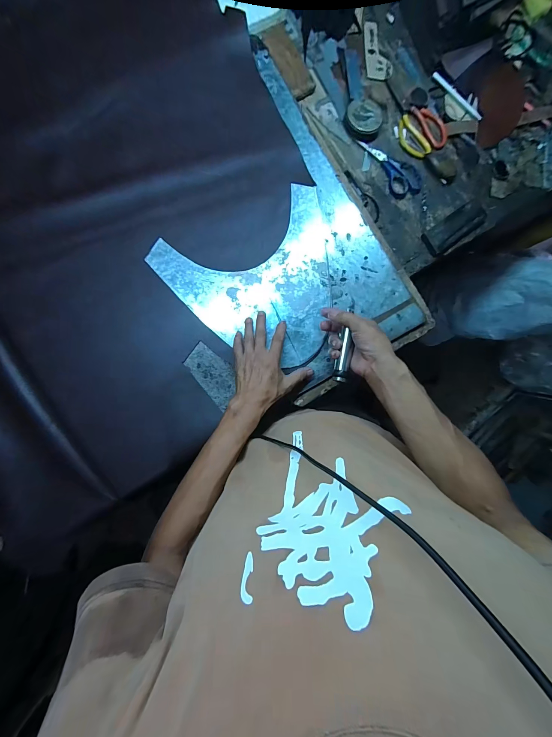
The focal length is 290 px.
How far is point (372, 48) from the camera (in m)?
0.616
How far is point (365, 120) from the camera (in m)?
0.574
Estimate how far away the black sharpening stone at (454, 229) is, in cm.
60.5
